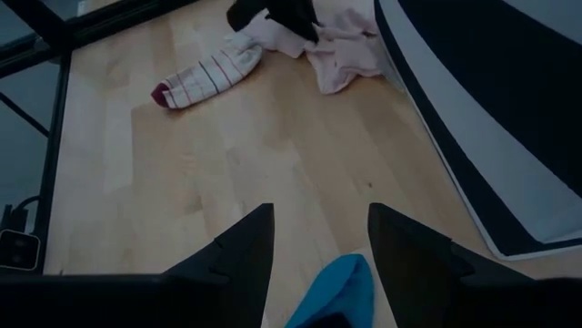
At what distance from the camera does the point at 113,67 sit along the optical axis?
0.530 meters

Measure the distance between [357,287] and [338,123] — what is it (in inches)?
7.74

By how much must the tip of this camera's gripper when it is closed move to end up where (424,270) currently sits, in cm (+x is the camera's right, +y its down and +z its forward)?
(2.0, 0.6, -4.0)

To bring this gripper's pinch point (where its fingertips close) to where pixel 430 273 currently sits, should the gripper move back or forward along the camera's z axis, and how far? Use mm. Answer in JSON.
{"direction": "back", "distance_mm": 43}

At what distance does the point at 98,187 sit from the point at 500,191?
0.450 metres

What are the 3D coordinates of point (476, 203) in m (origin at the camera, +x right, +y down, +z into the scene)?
(0.166, 0.035, 0.267)

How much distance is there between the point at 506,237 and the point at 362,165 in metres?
0.150

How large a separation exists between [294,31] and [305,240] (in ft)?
0.953

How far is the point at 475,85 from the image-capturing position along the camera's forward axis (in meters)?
0.184

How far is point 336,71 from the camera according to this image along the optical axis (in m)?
0.409

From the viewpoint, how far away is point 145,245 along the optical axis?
0.337 m

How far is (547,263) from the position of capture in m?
0.256

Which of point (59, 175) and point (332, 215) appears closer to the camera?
point (332, 215)

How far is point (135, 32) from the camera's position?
1.891 ft

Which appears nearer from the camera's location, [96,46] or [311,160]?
[311,160]

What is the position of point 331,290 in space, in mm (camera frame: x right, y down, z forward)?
(34, 110, 262)

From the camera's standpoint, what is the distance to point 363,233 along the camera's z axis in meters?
0.299

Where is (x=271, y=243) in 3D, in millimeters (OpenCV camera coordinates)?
(-7, 26, 98)

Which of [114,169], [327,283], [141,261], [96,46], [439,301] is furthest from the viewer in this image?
[96,46]

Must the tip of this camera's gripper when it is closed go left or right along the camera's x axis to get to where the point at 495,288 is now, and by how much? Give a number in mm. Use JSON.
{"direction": "right", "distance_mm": 23}

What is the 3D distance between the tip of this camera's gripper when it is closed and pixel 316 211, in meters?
0.214

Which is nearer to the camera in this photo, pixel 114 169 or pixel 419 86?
pixel 419 86

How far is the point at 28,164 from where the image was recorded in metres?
0.442

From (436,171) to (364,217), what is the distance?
0.310 feet

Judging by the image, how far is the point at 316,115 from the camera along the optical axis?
15.23 inches

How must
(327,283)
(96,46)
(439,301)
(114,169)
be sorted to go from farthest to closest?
(96,46)
(114,169)
(327,283)
(439,301)

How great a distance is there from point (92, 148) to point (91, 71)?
19.3cm
